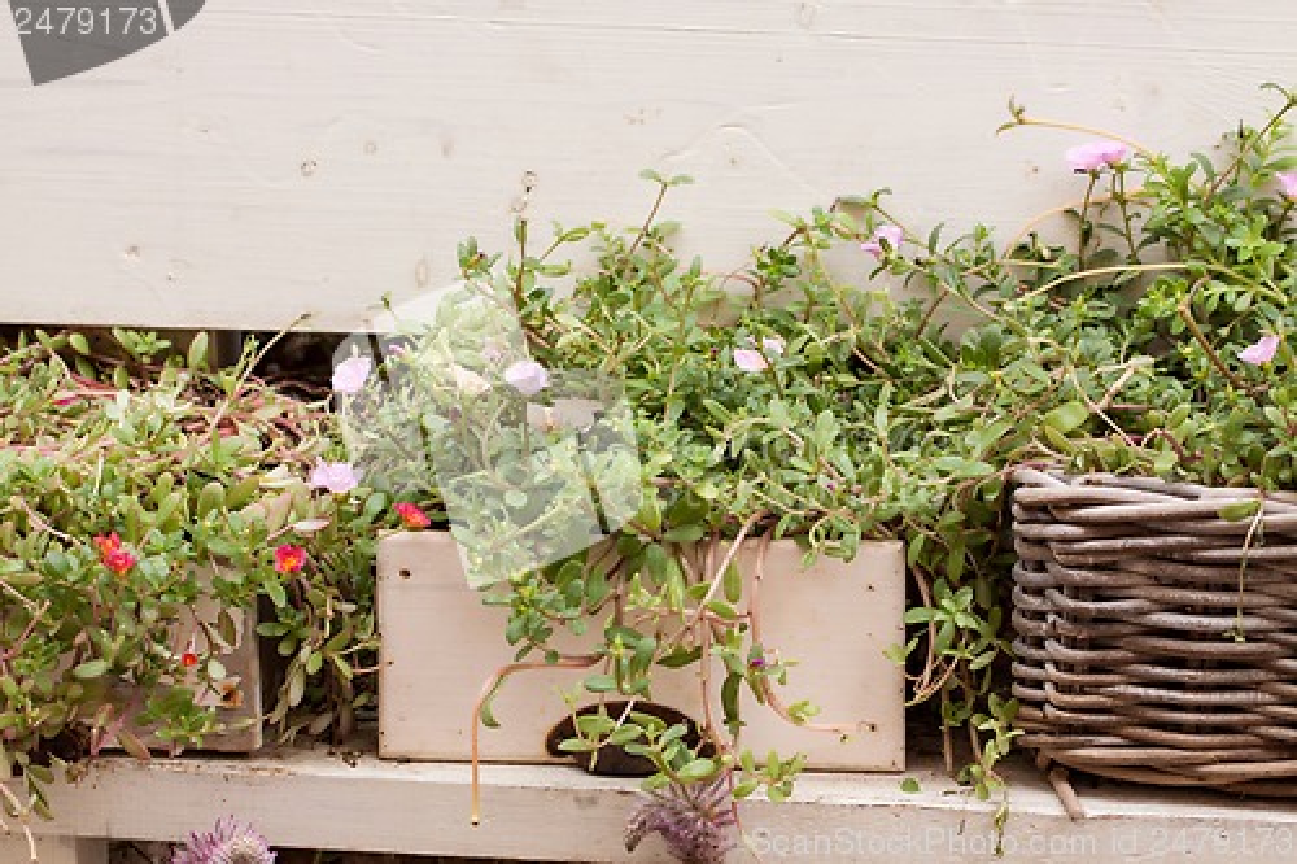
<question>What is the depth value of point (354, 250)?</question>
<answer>Its depth is about 1.81 m.</answer>
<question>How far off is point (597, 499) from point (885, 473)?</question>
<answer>0.16 m or so.</answer>
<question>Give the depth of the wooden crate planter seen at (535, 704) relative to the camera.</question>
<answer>The camera is 1.59 m from the wooden crate planter seen at (535, 704).</answer>
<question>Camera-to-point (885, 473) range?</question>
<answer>That's 1.56 m.</answer>
